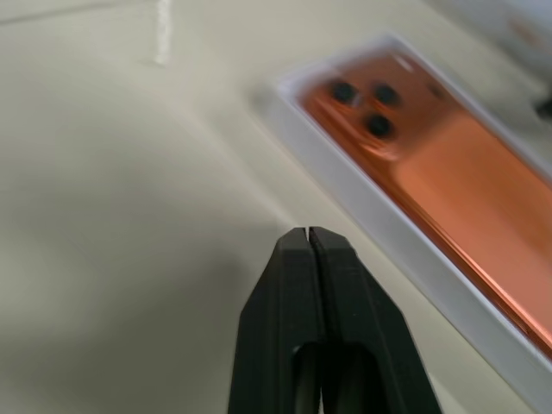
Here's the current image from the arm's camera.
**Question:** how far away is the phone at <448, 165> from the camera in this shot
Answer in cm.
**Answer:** 13.9

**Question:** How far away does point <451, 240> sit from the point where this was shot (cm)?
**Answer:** 12.1

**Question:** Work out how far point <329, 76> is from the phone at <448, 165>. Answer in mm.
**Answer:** 62

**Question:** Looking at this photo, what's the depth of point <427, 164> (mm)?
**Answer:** 136

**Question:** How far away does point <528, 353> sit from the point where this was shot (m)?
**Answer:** 0.114

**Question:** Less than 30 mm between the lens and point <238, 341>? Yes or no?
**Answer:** no

